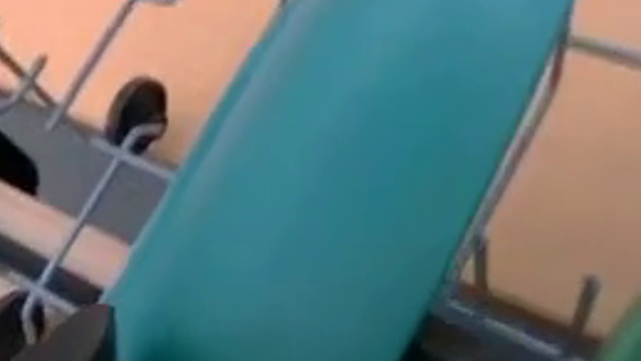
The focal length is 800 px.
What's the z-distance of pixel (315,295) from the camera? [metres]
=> 0.091 metres
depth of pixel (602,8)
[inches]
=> 16.7 inches
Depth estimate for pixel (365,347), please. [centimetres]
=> 9.0 centimetres
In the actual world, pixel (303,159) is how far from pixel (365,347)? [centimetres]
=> 2.2 centimetres
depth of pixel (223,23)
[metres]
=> 0.469 metres
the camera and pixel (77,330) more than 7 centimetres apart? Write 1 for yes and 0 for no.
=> 1
